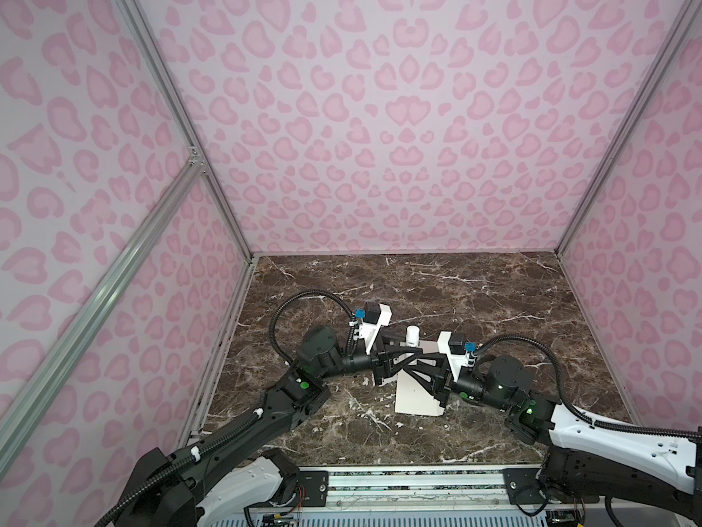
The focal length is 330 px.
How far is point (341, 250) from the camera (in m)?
1.262
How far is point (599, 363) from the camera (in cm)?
94.5
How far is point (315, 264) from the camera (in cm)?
120.3
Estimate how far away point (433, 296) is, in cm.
110.6
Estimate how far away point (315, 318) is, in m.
1.054
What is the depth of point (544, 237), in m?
1.227
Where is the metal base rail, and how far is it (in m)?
(467, 486), 0.762 m
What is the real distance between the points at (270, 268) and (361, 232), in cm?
35.7
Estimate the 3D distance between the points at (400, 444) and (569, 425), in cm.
42.1
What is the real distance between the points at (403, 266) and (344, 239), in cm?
24.4
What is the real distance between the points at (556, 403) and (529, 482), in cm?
31.4
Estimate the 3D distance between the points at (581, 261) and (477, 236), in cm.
36.8
